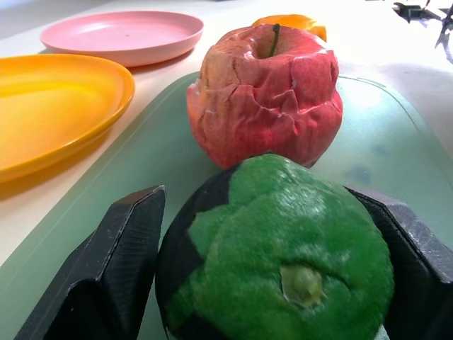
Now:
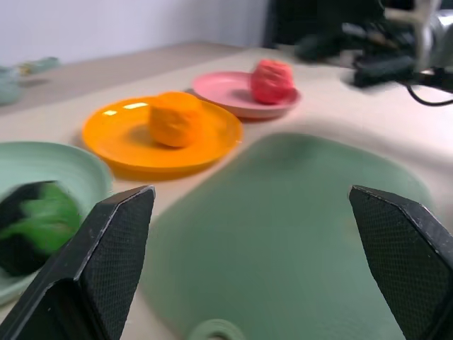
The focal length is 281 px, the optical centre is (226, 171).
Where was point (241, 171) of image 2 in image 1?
[155, 141]
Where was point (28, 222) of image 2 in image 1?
out of view
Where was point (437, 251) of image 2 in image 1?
on the gripper
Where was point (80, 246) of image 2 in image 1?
on the gripper
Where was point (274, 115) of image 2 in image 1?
[181, 53]
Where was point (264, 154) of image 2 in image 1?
[183, 106]
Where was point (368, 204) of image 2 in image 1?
on the gripper
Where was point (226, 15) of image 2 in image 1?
out of view
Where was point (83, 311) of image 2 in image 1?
on the gripper
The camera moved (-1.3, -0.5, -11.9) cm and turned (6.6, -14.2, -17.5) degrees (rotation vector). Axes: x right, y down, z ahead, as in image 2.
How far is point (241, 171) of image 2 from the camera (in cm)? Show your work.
Same point in image 1: (155, 141)
Lens distortion: small
Without the rotation = (155, 141) rotated by (-6.6, 14.2, 17.5) degrees = (232, 165)
Parallax in x = 232 - 241 = -9 px, too small to triangulate
Estimated depth ≈ 31.5 cm
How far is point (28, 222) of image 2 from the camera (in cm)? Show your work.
Same point in image 1: out of view, so can't triangulate
Estimated depth ≈ 16.9 cm
